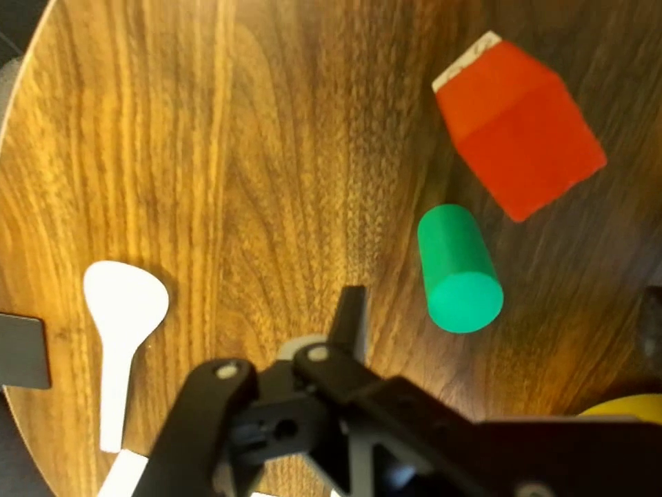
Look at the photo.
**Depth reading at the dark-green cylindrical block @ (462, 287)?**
About 18.4 centimeters

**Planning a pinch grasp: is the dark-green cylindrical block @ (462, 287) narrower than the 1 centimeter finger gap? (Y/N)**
N

